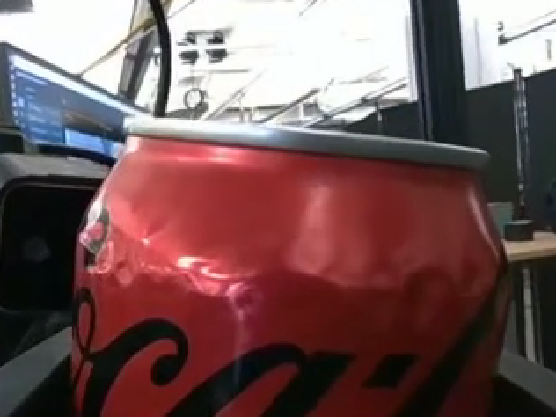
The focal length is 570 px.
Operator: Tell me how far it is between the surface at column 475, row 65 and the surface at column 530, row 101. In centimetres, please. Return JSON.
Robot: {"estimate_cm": 135.0}
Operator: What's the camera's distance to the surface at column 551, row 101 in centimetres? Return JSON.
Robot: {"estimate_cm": 283.4}
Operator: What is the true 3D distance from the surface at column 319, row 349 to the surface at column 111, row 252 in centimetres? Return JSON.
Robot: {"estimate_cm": 2.9}
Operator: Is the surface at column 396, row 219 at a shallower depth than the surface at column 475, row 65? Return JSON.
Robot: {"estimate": true}
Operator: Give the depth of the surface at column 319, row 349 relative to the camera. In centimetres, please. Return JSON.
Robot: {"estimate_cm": 6.6}
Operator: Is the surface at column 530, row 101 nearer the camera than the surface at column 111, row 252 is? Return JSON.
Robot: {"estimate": false}
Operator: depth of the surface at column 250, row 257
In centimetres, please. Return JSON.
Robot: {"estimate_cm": 6.6}
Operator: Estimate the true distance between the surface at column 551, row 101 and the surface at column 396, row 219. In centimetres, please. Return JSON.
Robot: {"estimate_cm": 306.6}
